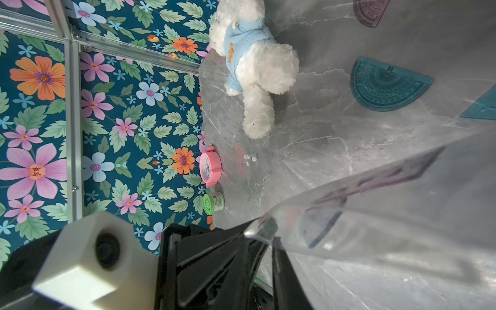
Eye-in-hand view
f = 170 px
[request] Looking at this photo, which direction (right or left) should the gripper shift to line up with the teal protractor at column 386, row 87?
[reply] right
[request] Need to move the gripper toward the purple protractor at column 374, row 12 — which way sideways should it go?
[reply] right
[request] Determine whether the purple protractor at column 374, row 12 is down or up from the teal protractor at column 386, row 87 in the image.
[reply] up
